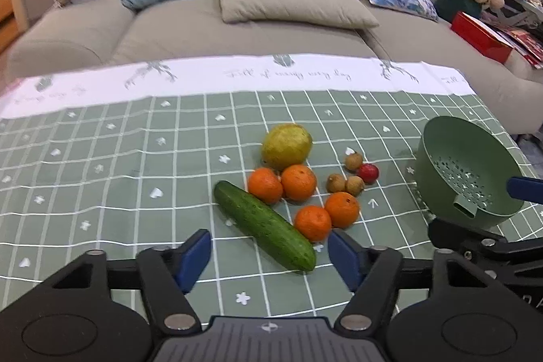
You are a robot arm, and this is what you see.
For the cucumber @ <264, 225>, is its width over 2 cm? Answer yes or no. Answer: yes
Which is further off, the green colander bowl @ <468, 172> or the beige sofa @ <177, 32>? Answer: Between the green colander bowl @ <468, 172> and the beige sofa @ <177, 32>, the more distant from the lens is the beige sofa.
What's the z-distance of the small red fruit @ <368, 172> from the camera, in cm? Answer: From the viewpoint of this photo, the small red fruit @ <368, 172> is 40.8 cm away.
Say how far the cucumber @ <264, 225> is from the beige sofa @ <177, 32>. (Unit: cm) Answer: Taking depth into account, the cucumber @ <264, 225> and the beige sofa @ <177, 32> are 63.2 cm apart.
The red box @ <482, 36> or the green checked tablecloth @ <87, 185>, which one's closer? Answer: Of the red box @ <482, 36> and the green checked tablecloth @ <87, 185>, the one nearer the lens is the green checked tablecloth.
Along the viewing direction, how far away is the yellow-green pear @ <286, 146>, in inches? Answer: The yellow-green pear @ <286, 146> is at a depth of 15.1 in.
